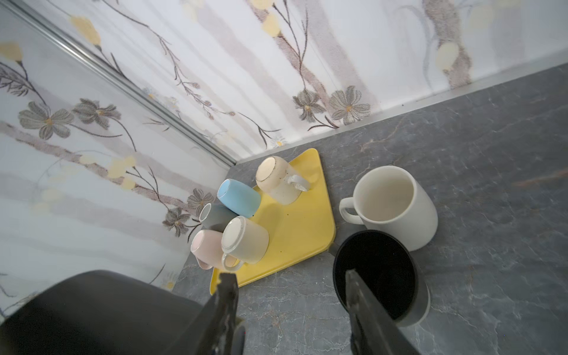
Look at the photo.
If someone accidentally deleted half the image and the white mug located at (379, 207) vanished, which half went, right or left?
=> right
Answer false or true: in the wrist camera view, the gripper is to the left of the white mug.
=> true
